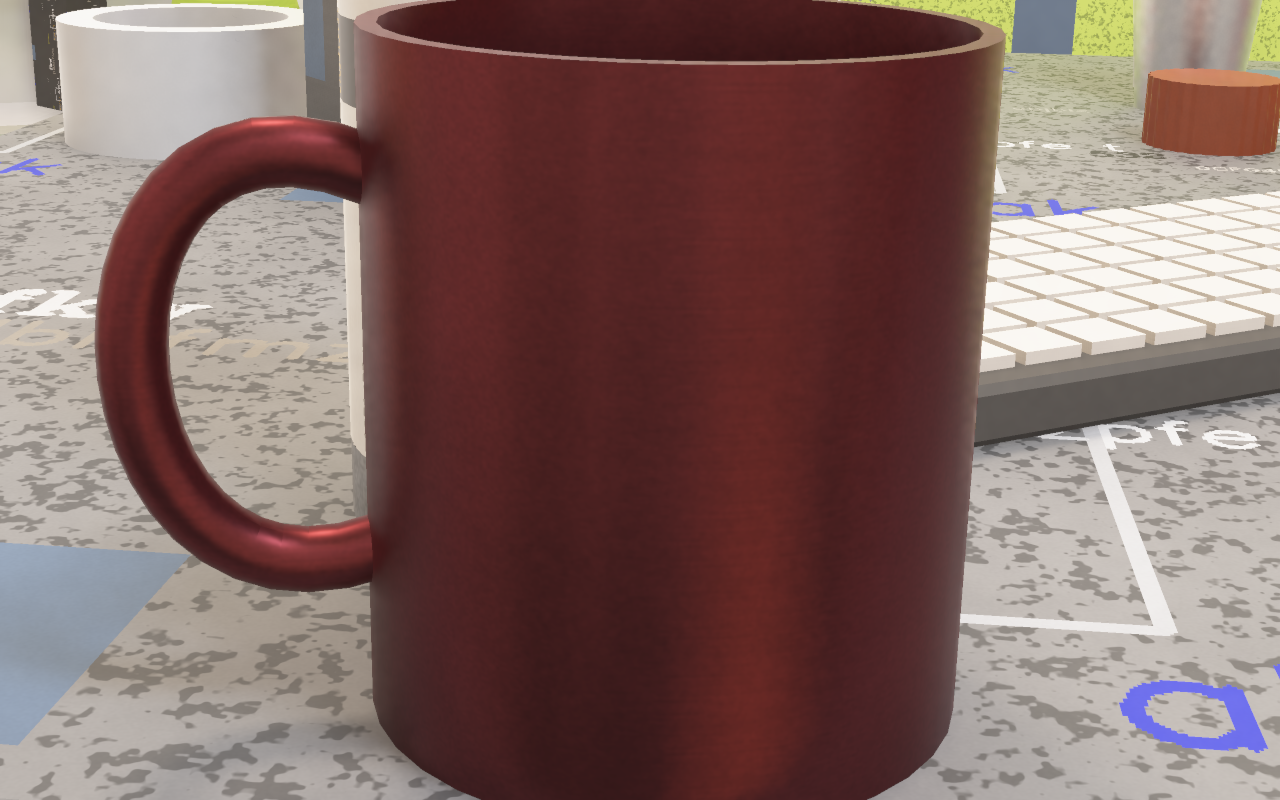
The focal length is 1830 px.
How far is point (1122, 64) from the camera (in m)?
1.020
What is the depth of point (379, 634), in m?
0.264
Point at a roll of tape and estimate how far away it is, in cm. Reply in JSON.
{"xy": [175, 73], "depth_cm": 68.3}
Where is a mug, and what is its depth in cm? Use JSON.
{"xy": [626, 384], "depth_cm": 22.4}
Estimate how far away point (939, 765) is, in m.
0.261
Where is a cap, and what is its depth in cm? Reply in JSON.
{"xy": [1212, 112], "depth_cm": 74.0}
